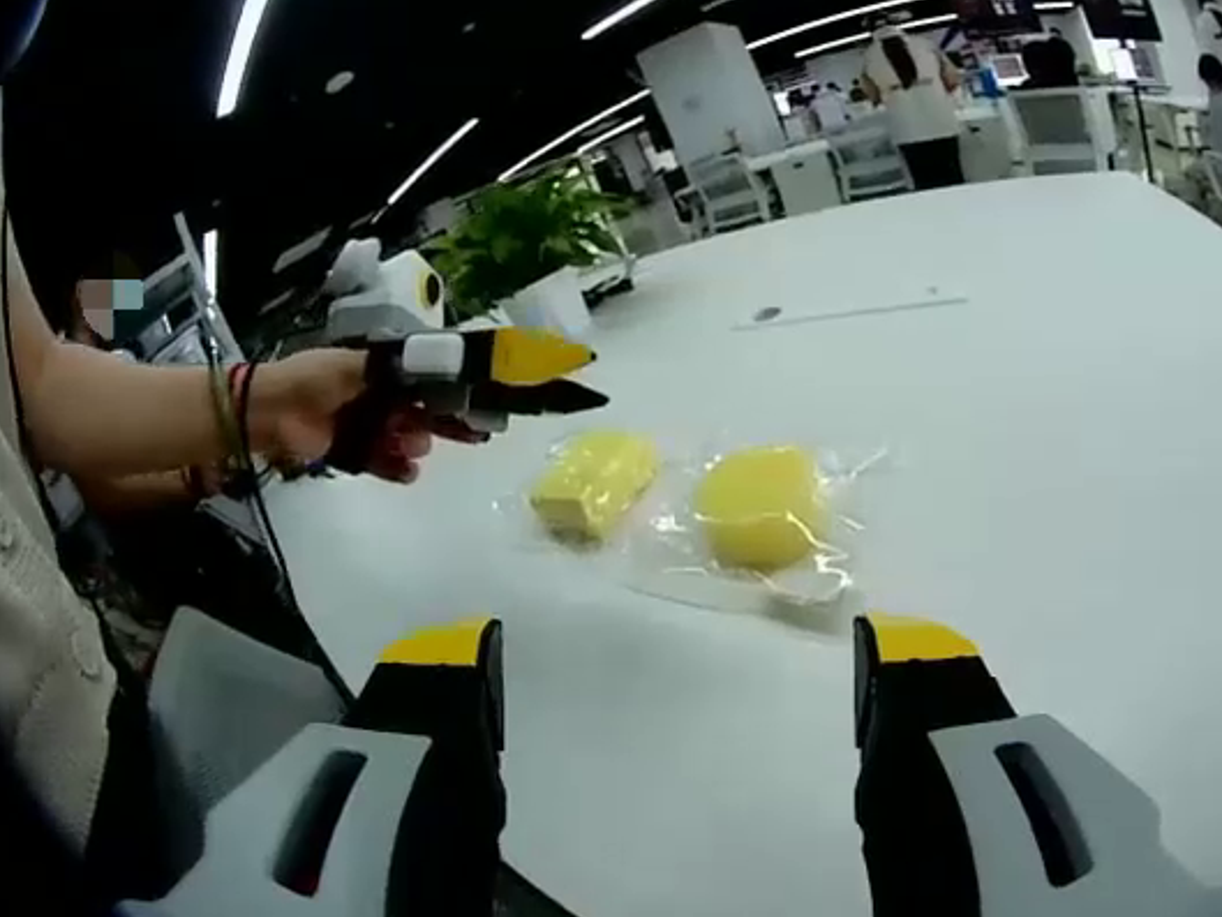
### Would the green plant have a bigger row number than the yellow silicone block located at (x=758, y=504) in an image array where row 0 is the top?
no

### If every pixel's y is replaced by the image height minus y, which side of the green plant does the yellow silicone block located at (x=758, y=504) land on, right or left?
right

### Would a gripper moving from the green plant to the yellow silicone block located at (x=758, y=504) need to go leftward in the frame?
no

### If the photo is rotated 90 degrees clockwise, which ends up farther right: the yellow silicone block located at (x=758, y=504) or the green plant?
the green plant

